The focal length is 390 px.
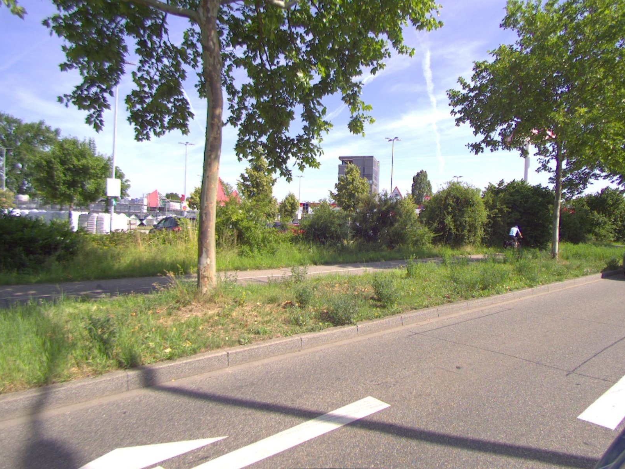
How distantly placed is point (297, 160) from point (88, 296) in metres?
5.17

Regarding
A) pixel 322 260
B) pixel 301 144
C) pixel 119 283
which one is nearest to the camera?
pixel 301 144

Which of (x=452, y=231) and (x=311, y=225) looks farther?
(x=452, y=231)

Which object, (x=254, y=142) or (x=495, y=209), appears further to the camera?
(x=495, y=209)

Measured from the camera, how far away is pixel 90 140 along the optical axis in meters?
30.0

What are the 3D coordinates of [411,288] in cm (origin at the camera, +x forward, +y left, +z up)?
(828, -215, -112)

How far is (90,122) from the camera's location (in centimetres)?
759

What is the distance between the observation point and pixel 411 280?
883 centimetres

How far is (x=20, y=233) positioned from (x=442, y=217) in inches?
771

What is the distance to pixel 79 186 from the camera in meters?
31.0

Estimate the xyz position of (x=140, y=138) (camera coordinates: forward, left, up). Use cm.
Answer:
(910, 393, 213)

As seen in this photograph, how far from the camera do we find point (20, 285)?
9.40 meters

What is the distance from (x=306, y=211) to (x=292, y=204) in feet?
115

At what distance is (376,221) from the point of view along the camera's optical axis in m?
20.0

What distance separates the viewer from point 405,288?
8238 millimetres

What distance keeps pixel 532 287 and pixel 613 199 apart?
45.2 m

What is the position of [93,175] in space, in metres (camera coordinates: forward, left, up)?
(30.89, 16.93, 4.43)

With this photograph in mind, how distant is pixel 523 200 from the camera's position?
1124 inches

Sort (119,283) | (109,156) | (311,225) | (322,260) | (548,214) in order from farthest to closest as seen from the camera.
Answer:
1. (109,156)
2. (548,214)
3. (311,225)
4. (322,260)
5. (119,283)

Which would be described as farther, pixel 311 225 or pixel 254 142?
pixel 311 225

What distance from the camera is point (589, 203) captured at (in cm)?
4434

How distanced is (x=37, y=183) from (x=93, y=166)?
148 inches

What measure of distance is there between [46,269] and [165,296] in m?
6.68
